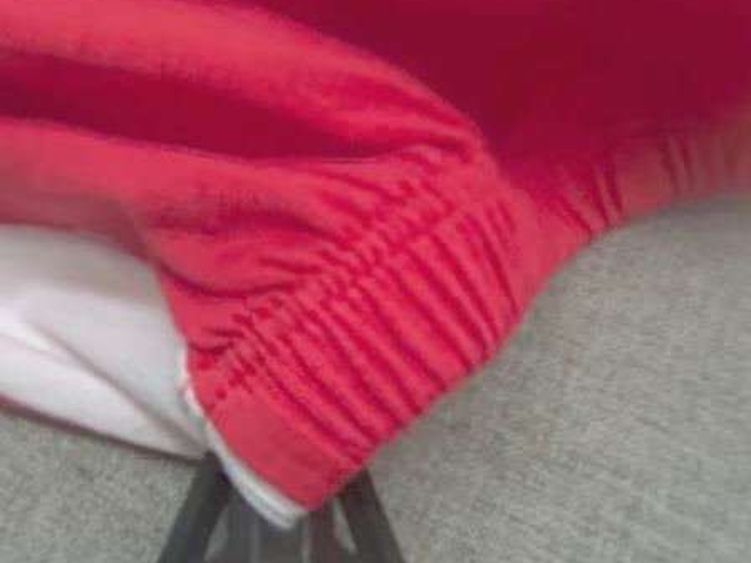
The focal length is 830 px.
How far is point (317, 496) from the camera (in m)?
0.09
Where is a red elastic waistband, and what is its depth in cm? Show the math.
Position in the image: (354, 344)
Edge pixels: (233, 447), (521, 199)
Apparent span = sqrt((521 - 233)**2 + (447 - 199)**2) = 380 px
Physical span ~ 4.4 cm
Distance from the camera = focal length * physical span / apparent span = 830 * 4.4 / 380 = 9.6 cm
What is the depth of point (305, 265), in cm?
9.1
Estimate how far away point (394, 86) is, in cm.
9.6
